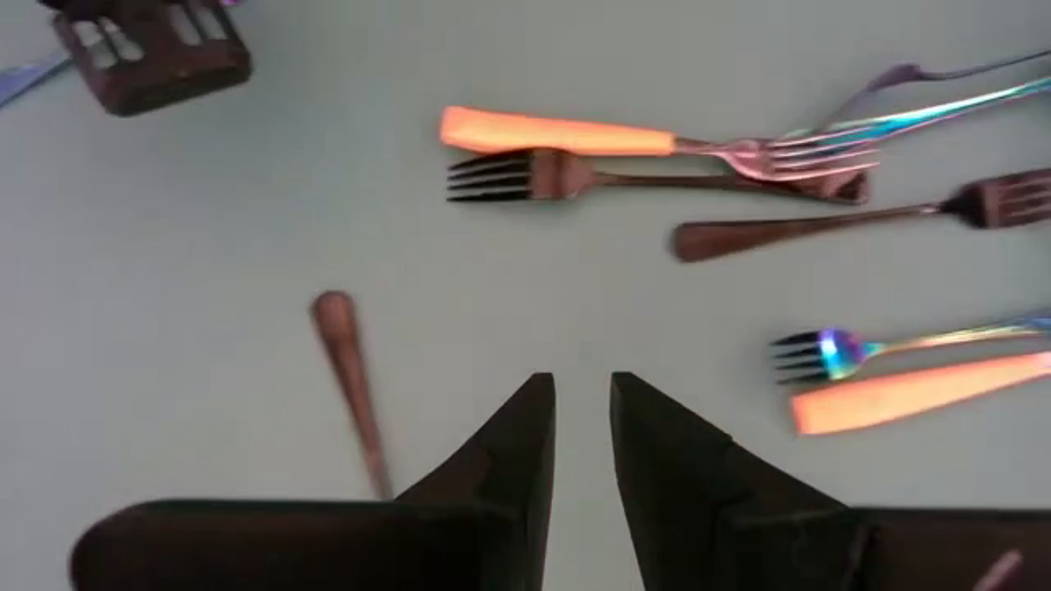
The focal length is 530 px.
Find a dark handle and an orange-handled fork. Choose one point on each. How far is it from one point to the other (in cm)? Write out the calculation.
Dark handle: at (706, 240), depth ≈ 25.3 cm
Orange-handled fork: at (797, 158), depth ≈ 25.6 cm
Gap in the image plane ≈ 6.0 cm
Depth gap = 25.6 - 25.3 = 0.3 cm
Straight-line distance = sqrt(gap in the image plane^2 + depth gap^2) = sqrt(6.0^2 + 0.3^2) = 6.0 cm
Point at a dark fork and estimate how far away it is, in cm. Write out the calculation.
Pixel: (542, 173)
Opposite edges: (450, 174), (866, 177)
Apparent size = sqrt((866 - 450)^2 + (177 - 174)^2) = 416 px
Real size ≈ 20.2 cm
Depth = focal length * real size / apparent size = 530 * 20.2 / 416 = 25.7 cm
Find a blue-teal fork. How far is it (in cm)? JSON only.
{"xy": [826, 353], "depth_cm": 23.7}
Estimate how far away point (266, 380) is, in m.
0.25
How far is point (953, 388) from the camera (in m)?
0.23
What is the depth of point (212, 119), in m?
0.27
